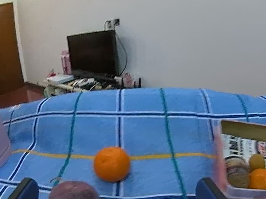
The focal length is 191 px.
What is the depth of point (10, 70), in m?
3.71
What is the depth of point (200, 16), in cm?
108.6
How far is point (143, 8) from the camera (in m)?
1.37
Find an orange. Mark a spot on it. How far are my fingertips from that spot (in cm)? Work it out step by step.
Where the fingertips would meet: at (116, 175), depth ≈ 13.1 cm
Orange: at (112, 163), depth ≈ 22.5 cm
Forward = object depth − fingertip depth = 22.5 − 13.1 = 9.4 cm
Right of the fingertips ≈ -0.5 cm
Down from the fingertips ≈ 1.1 cm
Straight-line distance = √(forward² + right² + down²) = √(9.4² + (-0.5)² + 1.1²) = 9.5 cm
